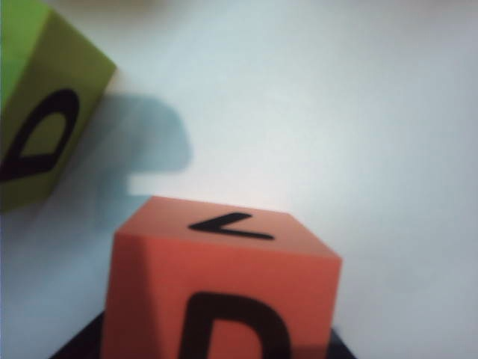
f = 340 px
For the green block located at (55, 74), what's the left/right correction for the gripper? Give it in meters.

left 0.033

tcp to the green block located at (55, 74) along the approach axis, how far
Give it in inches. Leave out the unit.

0.5

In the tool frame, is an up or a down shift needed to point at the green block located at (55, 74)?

up

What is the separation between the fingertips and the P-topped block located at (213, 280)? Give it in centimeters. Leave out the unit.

2.9

